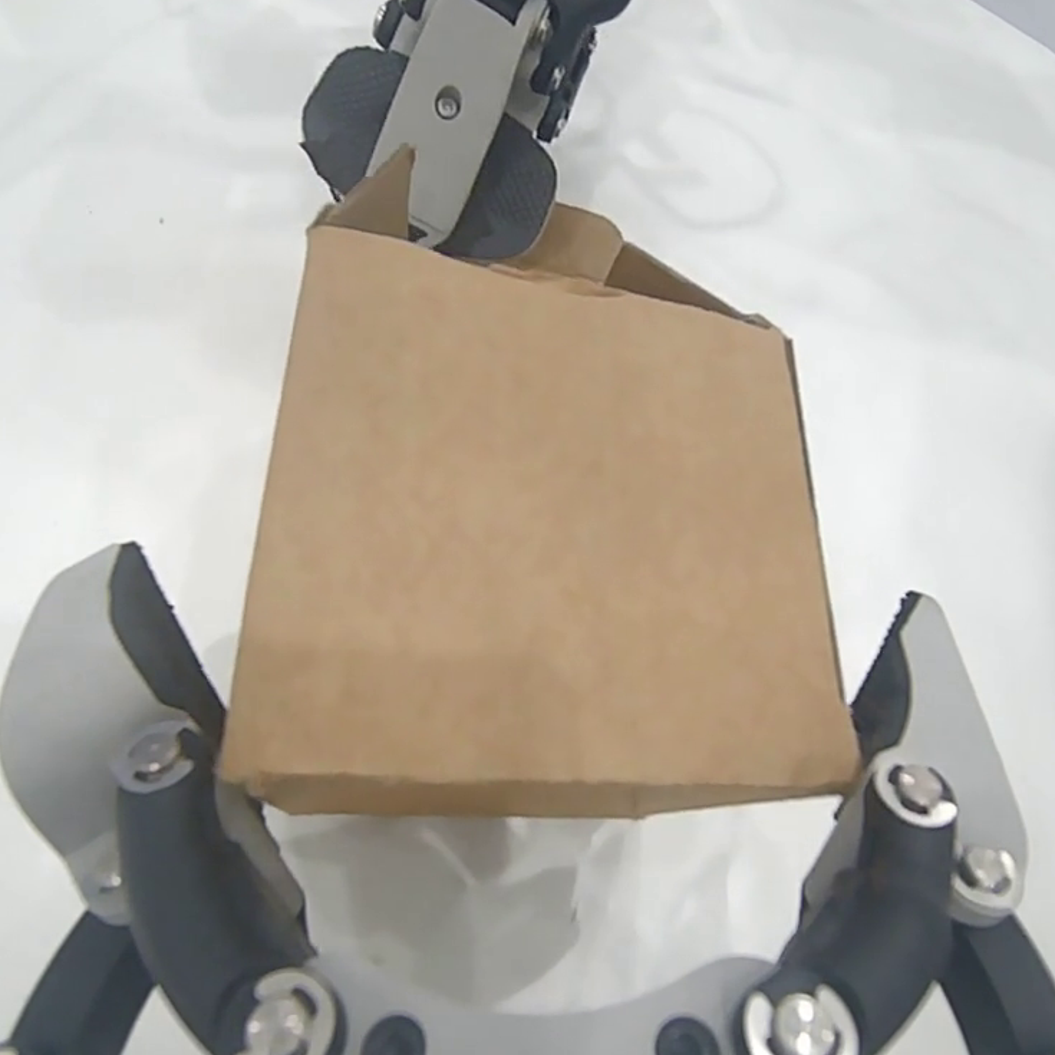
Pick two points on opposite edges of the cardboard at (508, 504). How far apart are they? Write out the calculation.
True size: about 8.2 cm
Edge pixels: (269, 469), (820, 551)
Apparent size = sqrt((820 - 269)^2 + (551 - 469)^2) = 557 px
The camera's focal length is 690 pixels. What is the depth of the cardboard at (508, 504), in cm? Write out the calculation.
Distance = focal length * true size / apparent size = 690 * 8.2 / 557 = 10.2 cm
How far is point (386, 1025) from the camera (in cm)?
5.8
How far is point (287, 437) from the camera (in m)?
0.093
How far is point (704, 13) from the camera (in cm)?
30.6
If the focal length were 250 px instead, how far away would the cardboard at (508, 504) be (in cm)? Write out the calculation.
Distance = focal length * true size / apparent size = 250 * 8.2 / 557 = 3.7 cm
